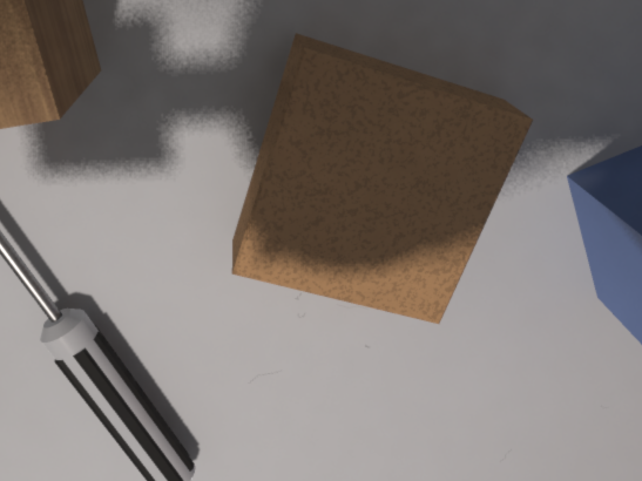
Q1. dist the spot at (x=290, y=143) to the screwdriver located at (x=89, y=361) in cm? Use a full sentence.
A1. The segment joining the spot at (x=290, y=143) and the screwdriver located at (x=89, y=361) has a length of 9.0 cm.

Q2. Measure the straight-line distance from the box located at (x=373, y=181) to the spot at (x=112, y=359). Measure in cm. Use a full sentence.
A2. The vector from the box located at (x=373, y=181) to the spot at (x=112, y=359) has a length of 9.7 cm.

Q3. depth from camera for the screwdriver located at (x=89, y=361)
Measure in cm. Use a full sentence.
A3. The camera is separated from the screwdriver located at (x=89, y=361) by 20.5 cm.

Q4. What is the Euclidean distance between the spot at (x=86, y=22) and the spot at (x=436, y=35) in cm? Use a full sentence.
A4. A string stretched from the spot at (x=86, y=22) to the spot at (x=436, y=35) would measure 9.2 cm.

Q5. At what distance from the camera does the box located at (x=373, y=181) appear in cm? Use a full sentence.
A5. The box located at (x=373, y=181) has a depth from the camera of 18.3 cm.

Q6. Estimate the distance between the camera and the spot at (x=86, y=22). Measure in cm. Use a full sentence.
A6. The estimated depth of the spot at (x=86, y=22) from the camera is 17.8 cm.

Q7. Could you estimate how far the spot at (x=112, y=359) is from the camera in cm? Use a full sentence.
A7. From the look of it, the spot at (x=112, y=359) is 21.2 cm from the camera.

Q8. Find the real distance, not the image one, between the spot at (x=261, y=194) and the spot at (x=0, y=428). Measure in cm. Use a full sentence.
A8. The distance of the spot at (x=261, y=194) from the spot at (x=0, y=428) is about 12.8 cm.

